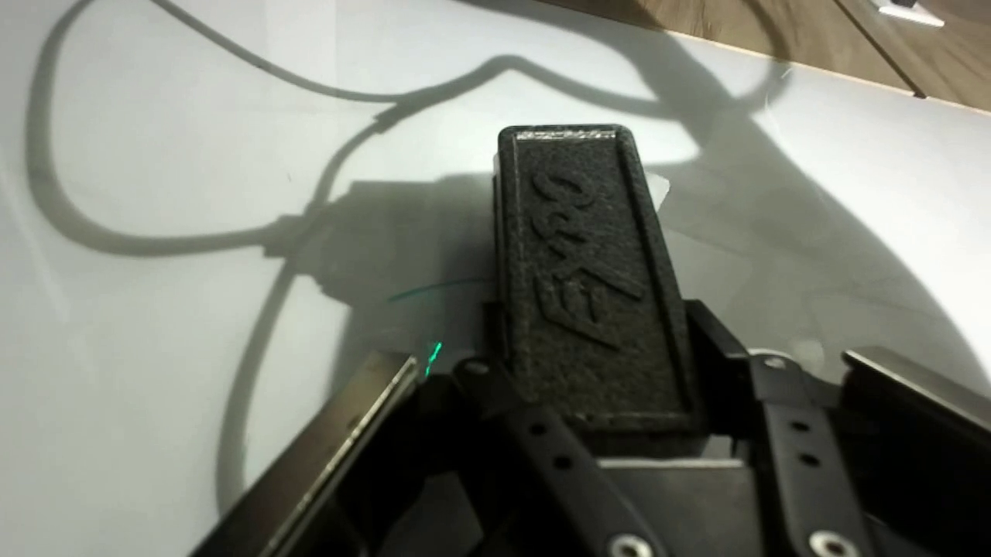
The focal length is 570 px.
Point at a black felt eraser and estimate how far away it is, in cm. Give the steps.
Position in the image: (577, 255)
Edges: (503, 303), (672, 272)
Apparent size = √((672 - 503)² + (303 - 272)²) = 172 px
Real size ≈ 4.9 cm
Depth = focal length × real size / apparent size = 570 × 4.9 / 172 = 16.2 cm
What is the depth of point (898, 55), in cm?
58.5
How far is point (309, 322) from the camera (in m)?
0.184
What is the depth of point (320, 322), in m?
0.185
